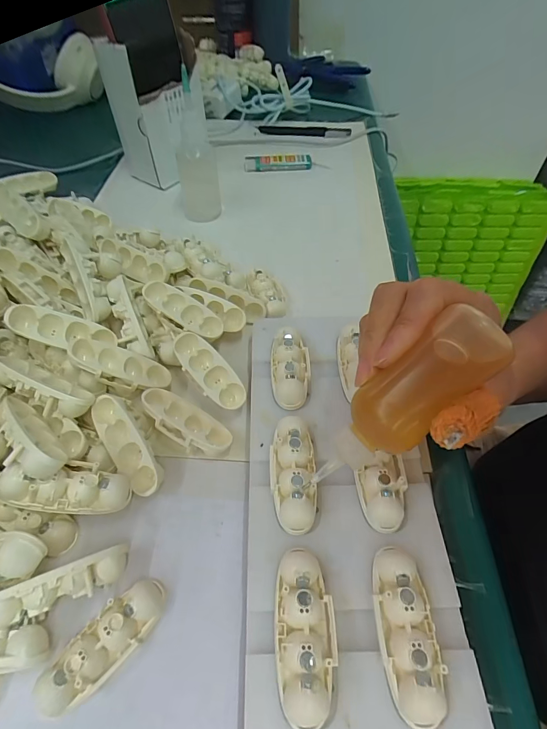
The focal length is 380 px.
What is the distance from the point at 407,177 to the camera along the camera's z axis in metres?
0.88

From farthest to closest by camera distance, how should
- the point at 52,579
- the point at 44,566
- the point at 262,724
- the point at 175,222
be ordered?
1. the point at 175,222
2. the point at 44,566
3. the point at 52,579
4. the point at 262,724

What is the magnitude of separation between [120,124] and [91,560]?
42.7cm

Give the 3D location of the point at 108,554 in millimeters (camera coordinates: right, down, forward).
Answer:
(-82, 95, 191)

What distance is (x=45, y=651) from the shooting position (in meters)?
0.17

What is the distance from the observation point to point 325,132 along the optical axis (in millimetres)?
521

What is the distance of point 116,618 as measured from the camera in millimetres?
179

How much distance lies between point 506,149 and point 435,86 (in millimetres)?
359

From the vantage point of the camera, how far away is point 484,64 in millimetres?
619

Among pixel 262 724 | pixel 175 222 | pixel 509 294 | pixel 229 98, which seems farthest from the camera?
pixel 509 294

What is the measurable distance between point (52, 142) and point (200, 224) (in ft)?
1.31

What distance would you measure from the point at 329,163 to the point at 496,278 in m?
0.75

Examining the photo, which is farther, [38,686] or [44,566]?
[44,566]

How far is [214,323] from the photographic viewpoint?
27.9 cm

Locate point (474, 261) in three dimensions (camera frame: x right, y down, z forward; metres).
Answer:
(0.524, -0.269, 0.993)

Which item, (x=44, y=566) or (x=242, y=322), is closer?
(x=44, y=566)

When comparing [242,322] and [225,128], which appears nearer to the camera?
[242,322]

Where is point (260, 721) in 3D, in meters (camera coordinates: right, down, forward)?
(-0.005, 0.143, 0.153)

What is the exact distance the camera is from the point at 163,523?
21.8 centimetres

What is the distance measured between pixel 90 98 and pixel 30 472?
2.097ft

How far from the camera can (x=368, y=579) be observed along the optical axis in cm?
18.4

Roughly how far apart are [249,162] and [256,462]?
1.283ft

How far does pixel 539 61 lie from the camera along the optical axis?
0.68 metres
